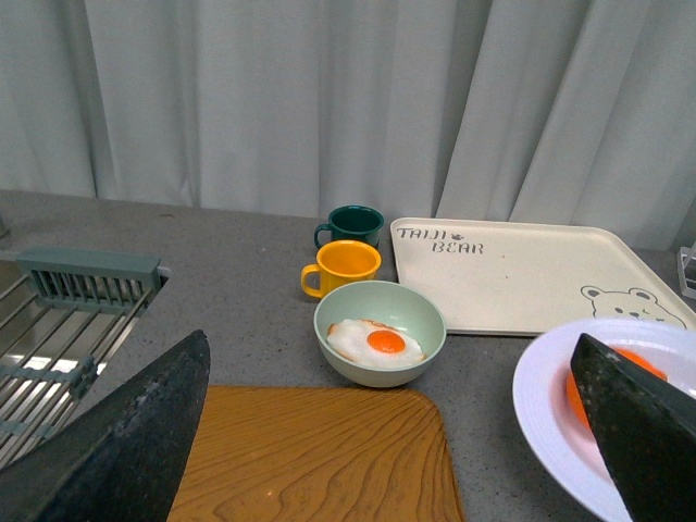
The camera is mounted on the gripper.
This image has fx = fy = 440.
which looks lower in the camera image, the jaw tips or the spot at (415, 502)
the spot at (415, 502)
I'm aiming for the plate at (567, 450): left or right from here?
right
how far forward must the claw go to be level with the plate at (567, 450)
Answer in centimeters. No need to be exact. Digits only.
14
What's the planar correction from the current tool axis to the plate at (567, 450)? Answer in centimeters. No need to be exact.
right by 16, then down by 23
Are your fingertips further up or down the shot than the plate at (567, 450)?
up
